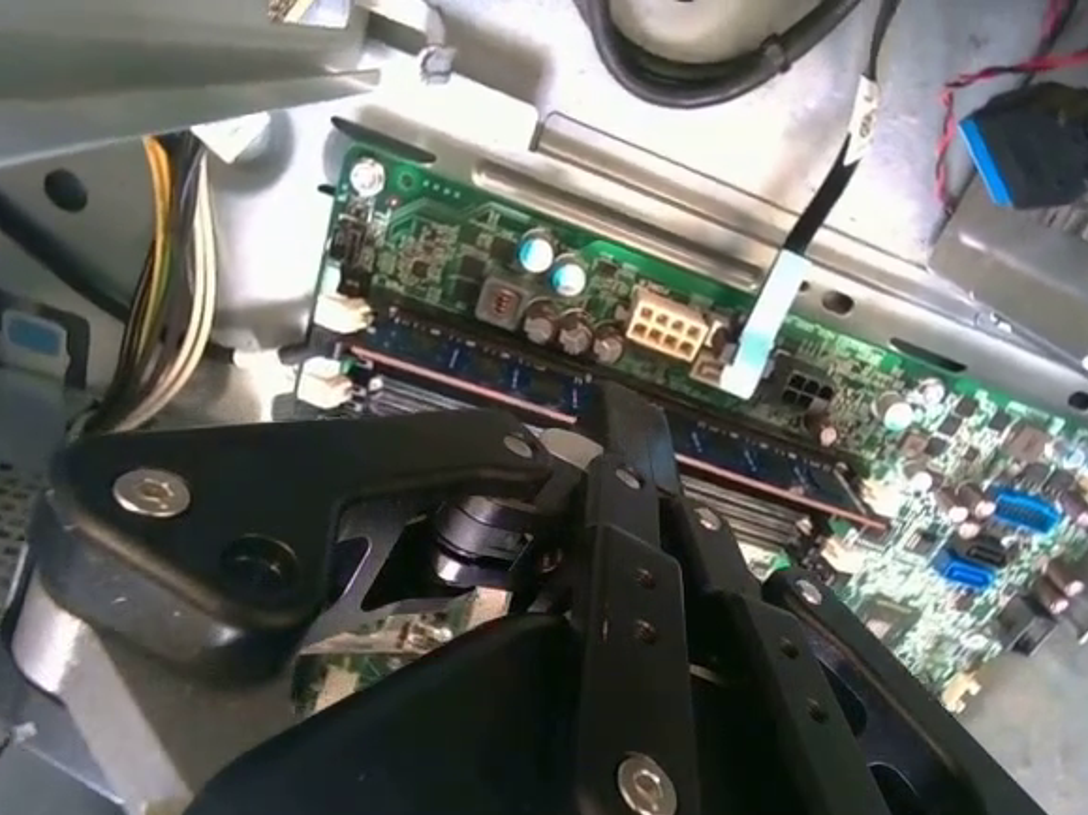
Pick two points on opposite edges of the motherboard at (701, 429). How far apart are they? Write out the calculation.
Physical size ≈ 23.9 cm
Opposite edges: (321, 270), (1085, 591)
Size in the image = √((1085 - 321)² + (591 - 270)²) = 829 px
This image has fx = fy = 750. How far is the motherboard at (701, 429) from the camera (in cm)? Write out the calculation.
Depth = focal length · physical size / size in the image = 750 · 23.9 / 829 = 21.6 cm
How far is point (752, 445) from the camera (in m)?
0.197
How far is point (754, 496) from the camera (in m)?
0.209
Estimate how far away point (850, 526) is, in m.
0.209
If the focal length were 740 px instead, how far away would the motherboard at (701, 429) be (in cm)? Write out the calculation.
Depth = focal length · physical size / size in the image = 740 · 23.9 / 829 = 21.3 cm
